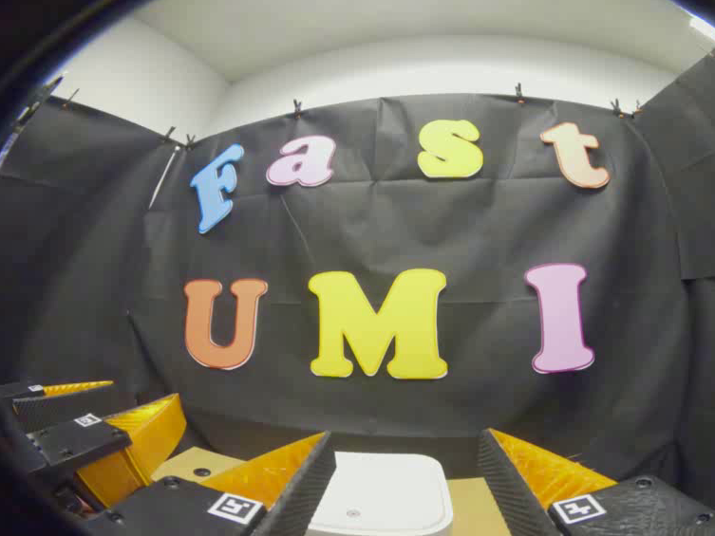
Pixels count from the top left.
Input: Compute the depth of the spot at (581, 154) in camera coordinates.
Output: approximately 66.0 centimetres
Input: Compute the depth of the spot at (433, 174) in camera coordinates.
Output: approximately 81.4 centimetres
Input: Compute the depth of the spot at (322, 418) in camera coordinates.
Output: approximately 69.4 centimetres
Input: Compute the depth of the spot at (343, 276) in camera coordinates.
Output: approximately 79.5 centimetres
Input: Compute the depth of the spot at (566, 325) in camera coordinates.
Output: approximately 57.9 centimetres
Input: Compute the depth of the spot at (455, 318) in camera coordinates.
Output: approximately 69.1 centimetres
